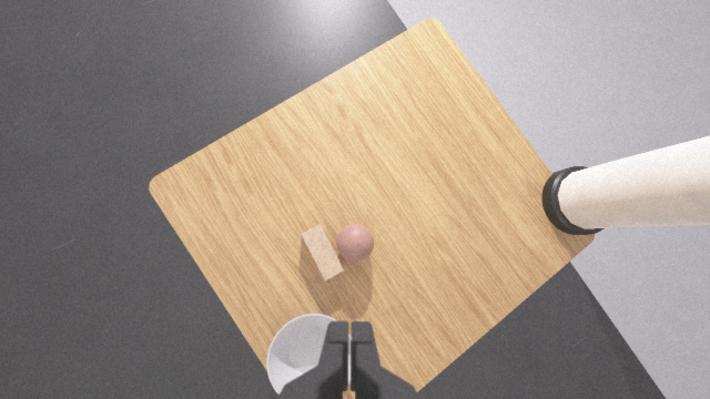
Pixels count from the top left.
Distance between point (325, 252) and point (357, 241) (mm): 41 mm
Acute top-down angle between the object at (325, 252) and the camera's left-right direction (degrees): 62 degrees
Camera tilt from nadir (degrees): 11 degrees
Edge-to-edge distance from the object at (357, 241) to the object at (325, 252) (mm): 4 mm
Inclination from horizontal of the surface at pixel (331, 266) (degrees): 0 degrees
